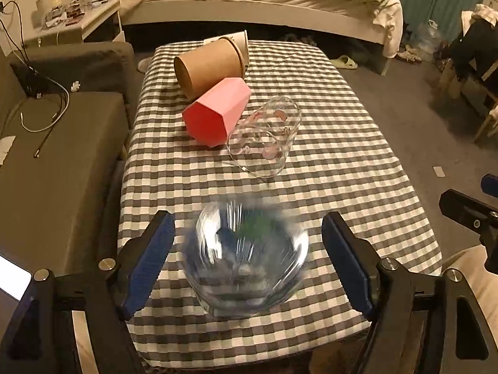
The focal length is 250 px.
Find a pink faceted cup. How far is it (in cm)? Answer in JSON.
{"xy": [217, 113], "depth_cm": 28.4}
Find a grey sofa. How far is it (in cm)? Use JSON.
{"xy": [37, 137], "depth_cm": 54.7}
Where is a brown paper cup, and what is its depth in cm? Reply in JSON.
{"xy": [209, 69], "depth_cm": 34.3}
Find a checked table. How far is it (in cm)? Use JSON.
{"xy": [337, 133], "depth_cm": 36.9}
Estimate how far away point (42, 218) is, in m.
0.408
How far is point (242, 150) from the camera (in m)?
0.328
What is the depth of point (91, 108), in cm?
65.1
